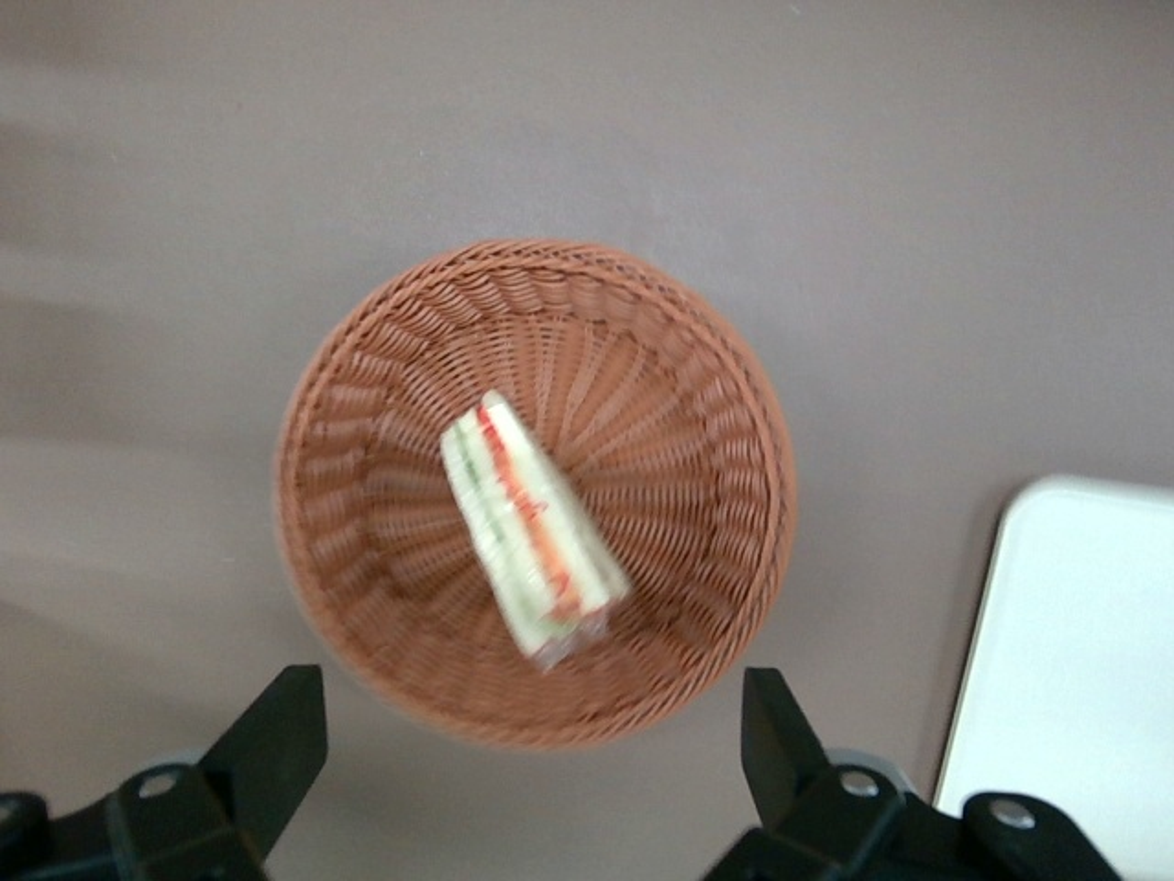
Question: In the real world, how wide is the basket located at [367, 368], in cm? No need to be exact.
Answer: Somewhere near 29 centimeters.

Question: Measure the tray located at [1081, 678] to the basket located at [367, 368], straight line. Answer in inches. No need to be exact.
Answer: They're about 20 inches apart.

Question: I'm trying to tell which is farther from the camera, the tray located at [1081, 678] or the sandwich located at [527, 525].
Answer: The tray, it's more distant.

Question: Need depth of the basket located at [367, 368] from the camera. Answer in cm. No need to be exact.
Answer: Depth: 41 centimeters.

